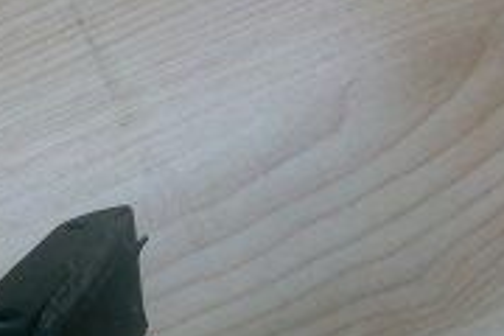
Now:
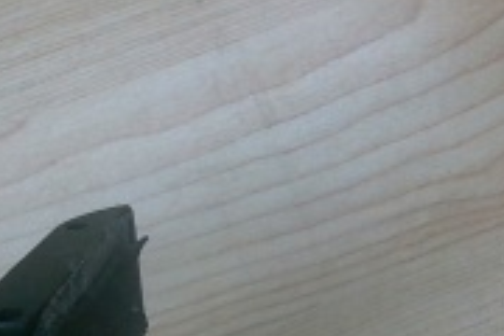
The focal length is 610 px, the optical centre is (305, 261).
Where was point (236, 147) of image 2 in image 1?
[169, 271]
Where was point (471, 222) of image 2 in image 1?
[406, 332]
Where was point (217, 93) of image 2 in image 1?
[147, 218]
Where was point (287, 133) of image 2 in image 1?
[218, 253]
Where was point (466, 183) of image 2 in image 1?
[399, 292]
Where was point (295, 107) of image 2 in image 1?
[225, 227]
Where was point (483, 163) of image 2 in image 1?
[414, 271]
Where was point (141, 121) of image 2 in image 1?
hidden
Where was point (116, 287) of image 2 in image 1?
on the gripper
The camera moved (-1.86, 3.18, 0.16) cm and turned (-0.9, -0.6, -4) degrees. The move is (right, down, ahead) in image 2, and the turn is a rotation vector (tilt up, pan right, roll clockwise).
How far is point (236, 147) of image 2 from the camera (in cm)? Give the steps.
In image 1: (169, 271)
Lens distortion: small
Without the rotation = (169, 271) rotated by (0.9, 0.6, 4) degrees = (176, 252)
Shift in y = 252 - 147 = 105 px
Pixels from centre = 252 - 261 = -9 px
Depth = (focal length · move down - pixels from centre · move ahead) / shift = (610 · 3.18 - (-9) · 0.16) / 105 = (1939.8 - (-1.44)) / 105 = 1941.24 / 105 = 18.5 cm
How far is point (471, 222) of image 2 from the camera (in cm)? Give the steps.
In image 1: (406, 332)
Lens distortion: small
Without the rotation = (406, 332) rotated by (0.9, 0.6, 4) degrees = (408, 330)
Shift in y = 330 - 222 = 108 px
Pixels from centre = 330 - 261 = 69 px
Depth = (focal length · move down - pixels from centre · move ahead) / shift = (610 · 3.18 - 69 · 0.16) / 108 = (1939.8 - 11.04) / 108 = 1928.76 / 108 = 17.9 cm
